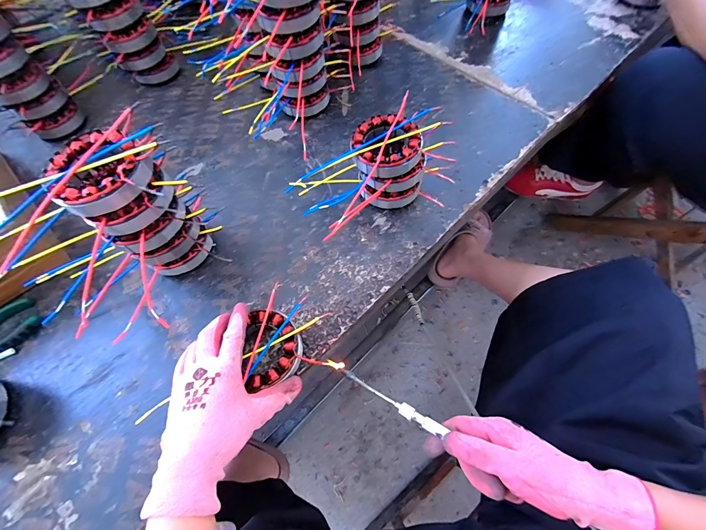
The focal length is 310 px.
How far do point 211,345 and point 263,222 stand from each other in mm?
199

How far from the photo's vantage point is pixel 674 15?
1.828 ft

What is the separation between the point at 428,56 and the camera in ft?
1.92

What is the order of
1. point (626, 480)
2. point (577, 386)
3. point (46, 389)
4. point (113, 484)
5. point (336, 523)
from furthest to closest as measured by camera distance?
1. point (336, 523)
2. point (577, 386)
3. point (46, 389)
4. point (113, 484)
5. point (626, 480)

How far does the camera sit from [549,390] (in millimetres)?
428

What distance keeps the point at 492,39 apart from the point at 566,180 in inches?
17.09

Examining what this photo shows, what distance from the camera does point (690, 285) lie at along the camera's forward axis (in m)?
0.92

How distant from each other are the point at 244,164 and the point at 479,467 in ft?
1.62

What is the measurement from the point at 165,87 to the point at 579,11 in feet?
2.76

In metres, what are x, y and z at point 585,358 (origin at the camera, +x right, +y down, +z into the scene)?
(0.309, 0.125, 0.418)

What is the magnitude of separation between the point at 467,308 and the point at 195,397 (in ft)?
2.69

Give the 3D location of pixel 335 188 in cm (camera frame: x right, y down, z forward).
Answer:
(-2.6, -11.4, 47.1)

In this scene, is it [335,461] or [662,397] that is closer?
[662,397]

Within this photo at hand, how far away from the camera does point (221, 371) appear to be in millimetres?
284

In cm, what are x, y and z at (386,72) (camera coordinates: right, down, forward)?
(6.2, -35.6, 58.2)

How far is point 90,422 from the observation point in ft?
1.10

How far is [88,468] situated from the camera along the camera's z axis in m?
0.32

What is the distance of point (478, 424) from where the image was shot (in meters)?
0.30

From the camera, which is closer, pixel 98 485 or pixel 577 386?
pixel 98 485

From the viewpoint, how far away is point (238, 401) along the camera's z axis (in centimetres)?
27.8

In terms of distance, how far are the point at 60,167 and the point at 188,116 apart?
1.065ft

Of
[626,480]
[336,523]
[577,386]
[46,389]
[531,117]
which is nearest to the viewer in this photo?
[626,480]
